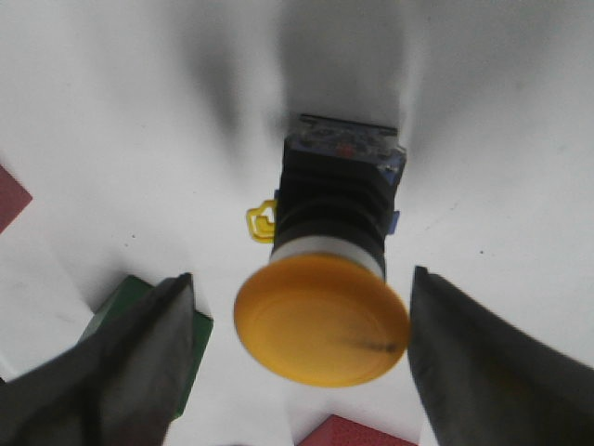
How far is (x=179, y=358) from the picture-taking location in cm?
10.7

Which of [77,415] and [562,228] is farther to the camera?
[562,228]

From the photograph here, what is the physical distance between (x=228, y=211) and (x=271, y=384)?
13.4 cm

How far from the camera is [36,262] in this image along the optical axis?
23.8cm

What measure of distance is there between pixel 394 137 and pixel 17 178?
0.16 meters

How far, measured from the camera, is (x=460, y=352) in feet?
0.30

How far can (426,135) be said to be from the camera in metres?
0.14

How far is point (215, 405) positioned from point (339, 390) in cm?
9.7

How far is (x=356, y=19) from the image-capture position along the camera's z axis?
127mm

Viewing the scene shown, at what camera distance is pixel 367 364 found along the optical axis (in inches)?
4.02

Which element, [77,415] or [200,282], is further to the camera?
[200,282]

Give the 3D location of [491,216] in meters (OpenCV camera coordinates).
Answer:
(0.068, 0.005, 0.161)

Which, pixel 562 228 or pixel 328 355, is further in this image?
pixel 562 228

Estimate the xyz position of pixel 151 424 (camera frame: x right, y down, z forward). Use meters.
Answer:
(-0.029, 0.045, 0.093)

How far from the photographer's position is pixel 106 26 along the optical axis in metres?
0.14

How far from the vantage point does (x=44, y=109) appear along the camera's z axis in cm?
17.1

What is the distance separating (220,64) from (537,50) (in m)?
0.09

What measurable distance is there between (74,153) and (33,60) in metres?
0.04

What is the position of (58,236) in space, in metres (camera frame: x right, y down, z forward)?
(-0.114, 0.016, 0.220)

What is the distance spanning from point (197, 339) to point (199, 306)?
0.063 feet

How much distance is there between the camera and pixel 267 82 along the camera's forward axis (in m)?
0.14

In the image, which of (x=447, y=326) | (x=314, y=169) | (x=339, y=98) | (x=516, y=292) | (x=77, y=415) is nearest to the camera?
(x=77, y=415)

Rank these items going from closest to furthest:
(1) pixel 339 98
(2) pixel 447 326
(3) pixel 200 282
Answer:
(2) pixel 447 326
(1) pixel 339 98
(3) pixel 200 282
